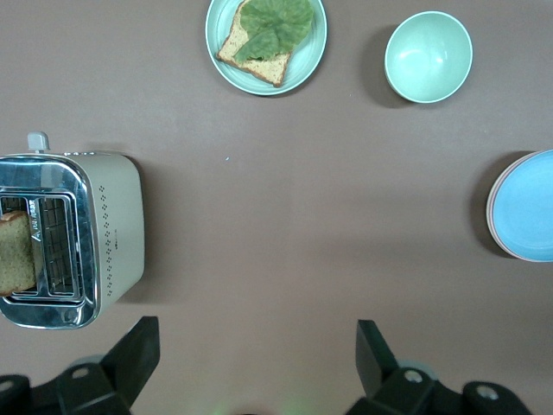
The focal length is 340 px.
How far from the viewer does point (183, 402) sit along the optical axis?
2.274ft

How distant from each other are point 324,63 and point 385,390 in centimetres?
56.3

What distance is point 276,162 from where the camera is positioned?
0.601 metres

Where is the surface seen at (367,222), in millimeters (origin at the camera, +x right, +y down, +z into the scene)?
(162, 21, 615)

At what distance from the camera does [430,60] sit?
1.807ft

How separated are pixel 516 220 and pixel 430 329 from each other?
10.10 inches

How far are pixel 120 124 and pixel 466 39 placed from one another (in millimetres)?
590

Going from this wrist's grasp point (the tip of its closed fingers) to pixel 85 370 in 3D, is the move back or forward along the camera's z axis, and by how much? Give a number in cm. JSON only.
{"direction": "back", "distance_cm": 5.9}

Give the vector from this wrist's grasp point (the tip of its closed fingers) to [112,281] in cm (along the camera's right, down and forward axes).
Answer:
(-24.4, 4.5, 34.5)

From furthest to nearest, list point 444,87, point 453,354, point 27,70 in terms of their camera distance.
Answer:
point 453,354
point 27,70
point 444,87

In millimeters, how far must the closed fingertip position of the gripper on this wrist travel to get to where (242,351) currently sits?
554

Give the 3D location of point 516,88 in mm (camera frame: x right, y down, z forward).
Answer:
(405, -209, 567)

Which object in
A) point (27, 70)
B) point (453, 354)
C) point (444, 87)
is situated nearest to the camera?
point (444, 87)

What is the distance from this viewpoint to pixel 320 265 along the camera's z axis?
24.89 inches

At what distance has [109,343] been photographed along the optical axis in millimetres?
674

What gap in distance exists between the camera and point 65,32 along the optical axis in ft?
1.872

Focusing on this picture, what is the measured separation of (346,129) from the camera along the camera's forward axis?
587mm

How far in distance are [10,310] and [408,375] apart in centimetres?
56.6

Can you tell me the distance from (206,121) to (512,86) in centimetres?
53.0

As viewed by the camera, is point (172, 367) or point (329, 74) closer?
point (329, 74)

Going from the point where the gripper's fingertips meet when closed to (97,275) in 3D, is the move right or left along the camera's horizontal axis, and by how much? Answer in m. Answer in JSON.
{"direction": "left", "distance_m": 0.246}

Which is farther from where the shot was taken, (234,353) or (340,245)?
(234,353)

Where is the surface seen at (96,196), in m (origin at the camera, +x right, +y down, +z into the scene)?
(-0.252, -0.020, 0.459)

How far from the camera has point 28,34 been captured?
0.572m

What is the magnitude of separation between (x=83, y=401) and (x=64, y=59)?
26.27 inches

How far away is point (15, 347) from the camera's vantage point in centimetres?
67.9
